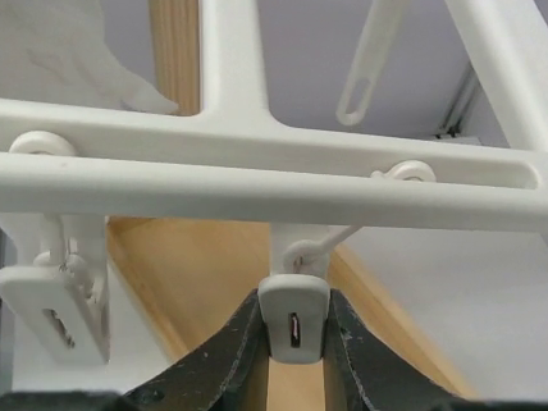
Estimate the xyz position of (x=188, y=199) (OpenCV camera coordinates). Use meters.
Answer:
(-0.015, -0.001, 0.091)

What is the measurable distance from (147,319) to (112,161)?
0.507m

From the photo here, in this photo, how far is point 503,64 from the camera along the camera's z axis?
0.449ft

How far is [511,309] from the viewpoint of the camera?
0.625 metres

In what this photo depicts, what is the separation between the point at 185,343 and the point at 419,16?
538 millimetres

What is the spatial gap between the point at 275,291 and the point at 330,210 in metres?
0.027

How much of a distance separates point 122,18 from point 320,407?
500mm

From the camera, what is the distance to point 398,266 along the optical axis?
0.651 meters

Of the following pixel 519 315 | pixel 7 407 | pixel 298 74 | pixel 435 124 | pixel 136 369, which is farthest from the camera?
pixel 435 124

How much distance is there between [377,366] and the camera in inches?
3.38

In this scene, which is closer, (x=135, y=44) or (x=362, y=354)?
(x=362, y=354)

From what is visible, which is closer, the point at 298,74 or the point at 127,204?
the point at 127,204

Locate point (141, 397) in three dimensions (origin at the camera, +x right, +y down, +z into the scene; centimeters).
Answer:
(-1.9, 2.8, 7.3)

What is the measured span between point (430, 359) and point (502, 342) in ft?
0.424

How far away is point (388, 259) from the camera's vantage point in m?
0.657

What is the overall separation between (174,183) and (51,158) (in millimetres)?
20

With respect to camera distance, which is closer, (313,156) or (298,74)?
(313,156)

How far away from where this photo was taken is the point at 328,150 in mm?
104

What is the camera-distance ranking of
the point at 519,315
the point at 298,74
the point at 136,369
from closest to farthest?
the point at 136,369 → the point at 519,315 → the point at 298,74

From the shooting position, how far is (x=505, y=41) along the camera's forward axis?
14.0 centimetres

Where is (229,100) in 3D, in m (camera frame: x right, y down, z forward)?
(-0.009, -0.021, 0.105)

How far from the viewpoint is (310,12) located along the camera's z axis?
2.186 ft

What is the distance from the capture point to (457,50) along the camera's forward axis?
0.768 metres
